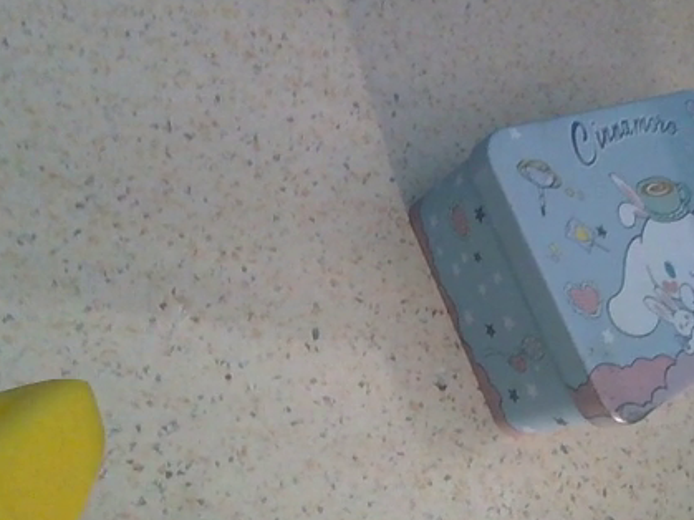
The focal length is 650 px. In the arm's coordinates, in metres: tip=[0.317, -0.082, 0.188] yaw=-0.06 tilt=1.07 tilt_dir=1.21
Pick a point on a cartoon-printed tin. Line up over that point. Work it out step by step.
Cartoon-printed tin: at (610, 254)
Where the gripper would land: (178, 492)
Gap right in the picture: about 0.149 m
Gap up in the picture: about 0.095 m
Picture right, in the arm's axes = (cos(yaw), sin(yaw)) = (cos(-0.06), sin(-0.06)) = (0.998, -0.060)
Picture up, in the arm's axes = (-sin(yaw), cos(yaw)) = (0.060, 0.998)
Move = gap right * picture right + gap up * picture up = 0.149 * (0.998, -0.060) + 0.095 * (0.060, 0.998) = (0.154, 0.086) m
Target = tip + move = (0.317, -0.082) + (0.154, 0.086) = (0.471, 0.004) m
Distance to move = sqrt(0.154^2 + 0.086^2) = 0.176 m
Lined up already (within 0.02 m)? 0.176 >= 0.02, so no
